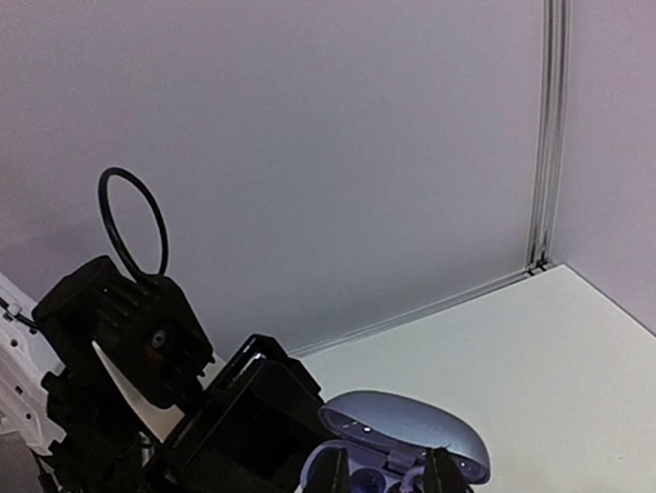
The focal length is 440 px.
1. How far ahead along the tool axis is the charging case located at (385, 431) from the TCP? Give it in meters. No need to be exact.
Approx. 0.03 meters.
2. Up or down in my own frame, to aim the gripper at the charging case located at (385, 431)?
Down.
